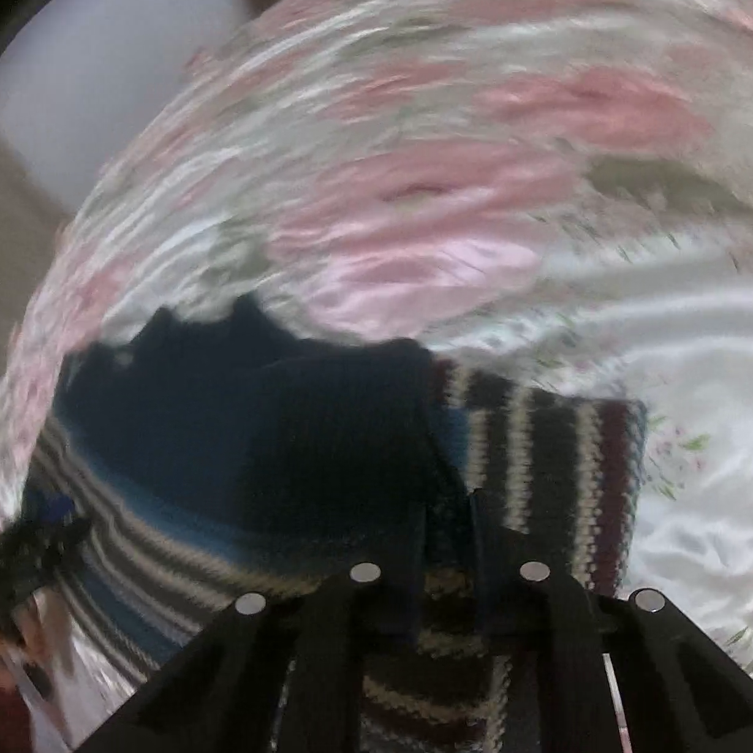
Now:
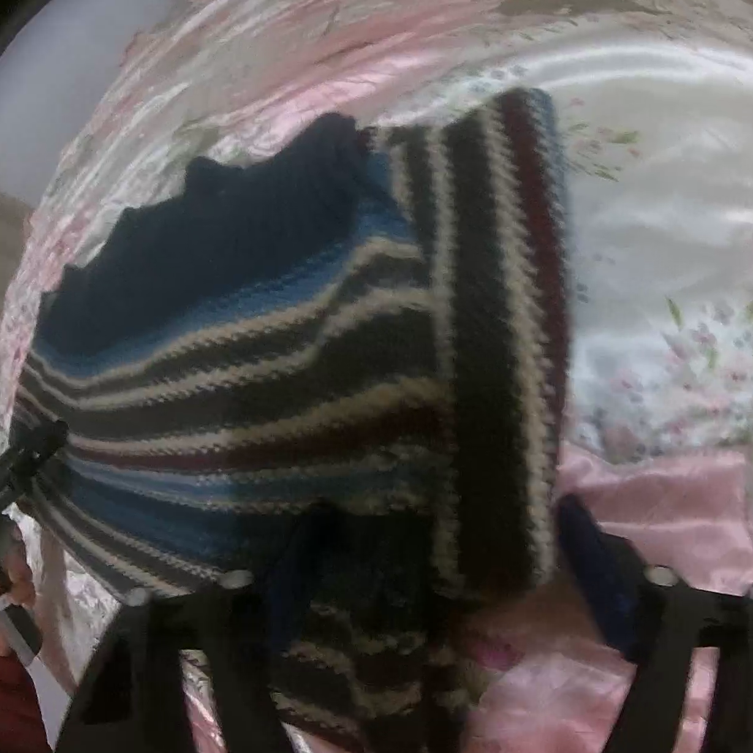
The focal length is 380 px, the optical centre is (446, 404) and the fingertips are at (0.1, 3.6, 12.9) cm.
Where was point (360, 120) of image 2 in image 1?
[435, 335]
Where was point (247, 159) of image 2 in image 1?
[301, 322]
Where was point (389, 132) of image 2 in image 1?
[470, 379]
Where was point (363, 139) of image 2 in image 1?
[440, 381]
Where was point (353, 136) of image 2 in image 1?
[431, 379]
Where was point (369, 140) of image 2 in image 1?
[446, 384]
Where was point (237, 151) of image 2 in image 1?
[290, 302]
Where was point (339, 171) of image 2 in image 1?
[412, 427]
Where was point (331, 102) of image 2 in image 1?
[402, 281]
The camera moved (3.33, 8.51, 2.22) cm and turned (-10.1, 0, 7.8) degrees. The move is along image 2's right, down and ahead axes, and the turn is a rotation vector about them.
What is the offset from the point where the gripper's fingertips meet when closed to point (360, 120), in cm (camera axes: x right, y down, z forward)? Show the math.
In image 1: (435, 335)
Lens distortion: too large to triangulate
Depth by eye ~ 15.8 cm
Right of the camera ~ -4.6 cm
Down from the camera ~ -15.3 cm
From the fingertips = (right, down, depth) - fingertips = (-4.6, -15.3, 15.8) - (0.1, 3.6, 12.9) = (-4.7, -18.9, 2.9) cm
Between the fingers? no
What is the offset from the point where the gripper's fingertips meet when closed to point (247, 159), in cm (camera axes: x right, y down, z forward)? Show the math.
In image 1: (301, 322)
Lens distortion: too large to triangulate
Depth by eye ~ 18.4 cm
Right of the camera ~ -13.0 cm
Down from the camera ~ -16.0 cm
From the fingertips = (right, down, depth) - fingertips = (-13.0, -16.0, 18.4) - (0.1, 3.6, 12.9) = (-13.1, -19.6, 5.5) cm
Between the fingers? no
